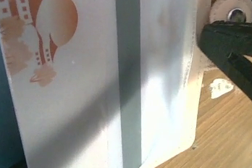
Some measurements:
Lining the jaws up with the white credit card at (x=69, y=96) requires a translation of 2.6 cm to the left and 2.7 cm up.
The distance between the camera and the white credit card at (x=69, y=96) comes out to 8.4 cm.
